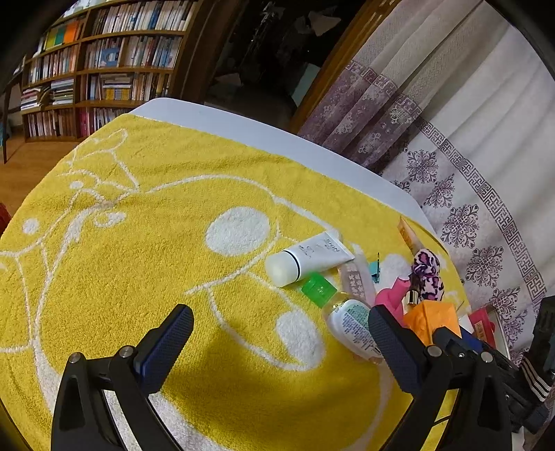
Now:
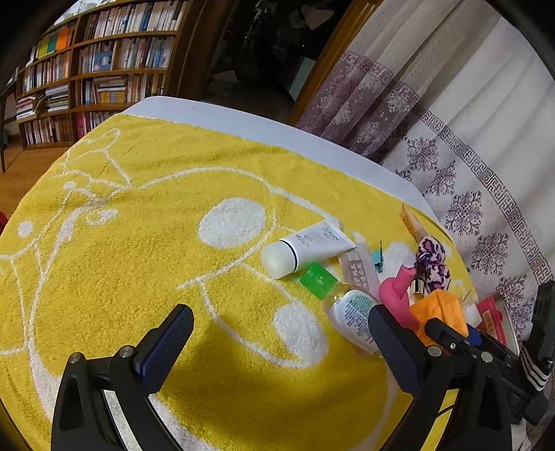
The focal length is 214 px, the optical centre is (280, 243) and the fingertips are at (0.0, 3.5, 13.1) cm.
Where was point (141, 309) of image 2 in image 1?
[150, 312]
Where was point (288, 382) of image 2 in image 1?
[288, 384]
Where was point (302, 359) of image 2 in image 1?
[302, 363]
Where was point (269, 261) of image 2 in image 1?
[273, 270]
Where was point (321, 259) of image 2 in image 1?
[322, 270]
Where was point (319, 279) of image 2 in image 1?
[320, 289]
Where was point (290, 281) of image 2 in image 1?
[292, 290]
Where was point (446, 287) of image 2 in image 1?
[440, 298]
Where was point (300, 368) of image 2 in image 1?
[299, 371]
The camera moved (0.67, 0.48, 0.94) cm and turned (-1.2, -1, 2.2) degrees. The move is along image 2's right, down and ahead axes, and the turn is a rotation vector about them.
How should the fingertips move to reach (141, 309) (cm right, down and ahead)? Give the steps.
Match in image 1: (150, 312)
Lens distortion: too large to triangulate
Estimated depth: about 11.3 cm
Right of the camera: about -9.1 cm
Down from the camera: about 4.3 cm
Offset = (right, down, depth) - fingertips = (-9.1, 4.3, 11.3) - (0.0, 3.5, 13.1) = (-9.1, 0.8, -1.8) cm
Is that point where the fingertips would close? no
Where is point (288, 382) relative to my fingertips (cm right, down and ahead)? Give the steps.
Match in image 1: (288, 384)
Lens distortion: too large to triangulate
Estimated depth: about 12.0 cm
Right of the camera: about 0.5 cm
Down from the camera: about 9.2 cm
Offset = (right, down, depth) - fingertips = (0.5, 9.2, 12.0) - (0.0, 3.5, 13.1) = (0.5, 5.7, -1.1) cm
Is that point where the fingertips would close? no
